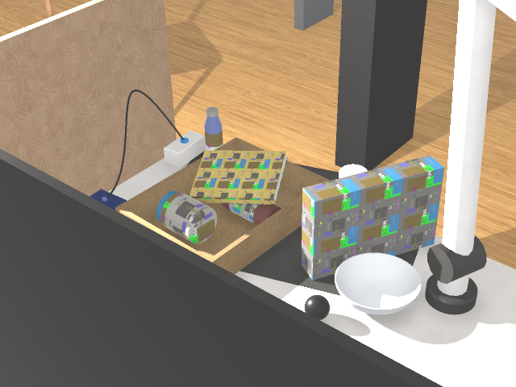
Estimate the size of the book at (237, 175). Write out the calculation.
Physical size ≈ 20.8 cm
Edge pixels: (196, 175), (282, 177)
Size in pixels = sqrt((282 - 196)^2 + (177 - 175)^2) = 86 px
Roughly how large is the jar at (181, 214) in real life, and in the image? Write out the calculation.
Physical size ≈ 13.9 cm
Edge pixels: (159, 202), (213, 231)
Size in pixels = sqrt((213 - 159)^2 + (231 - 202)^2) = 61 px
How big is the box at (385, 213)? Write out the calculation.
Physical size ≈ 31.1 cm
Edge pixels: (301, 235), (439, 199)
Size in pixels = sqrt((439 - 301)^2 + (235 - 199)^2) = 143 px
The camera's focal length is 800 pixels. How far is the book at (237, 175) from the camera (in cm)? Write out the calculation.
Depth = focal length * physical size / size in pixels = 800 * 20.8 / 86 = 193.5 cm
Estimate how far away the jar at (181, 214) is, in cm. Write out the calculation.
Depth = focal length * physical size / size in pixels = 800 * 13.9 / 61 = 182.3 cm
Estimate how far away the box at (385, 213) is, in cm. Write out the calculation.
Depth = focal length * physical size / size in pixels = 800 * 31.1 / 143 = 174.0 cm
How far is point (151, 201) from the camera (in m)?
1.878
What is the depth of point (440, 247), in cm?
156.0
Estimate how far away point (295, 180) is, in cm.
195.0
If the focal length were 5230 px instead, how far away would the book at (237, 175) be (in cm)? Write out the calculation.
Depth = focal length * physical size / size in pixels = 5230 * 20.8 / 86 = 1264.9 cm
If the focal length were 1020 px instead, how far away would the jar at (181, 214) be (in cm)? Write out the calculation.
Depth = focal length * physical size / size in pixels = 1020 * 13.9 / 61 = 232.4 cm
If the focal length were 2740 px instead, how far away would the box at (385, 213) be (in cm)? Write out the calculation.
Depth = focal length * physical size / size in pixels = 2740 * 31.1 / 143 = 595.9 cm
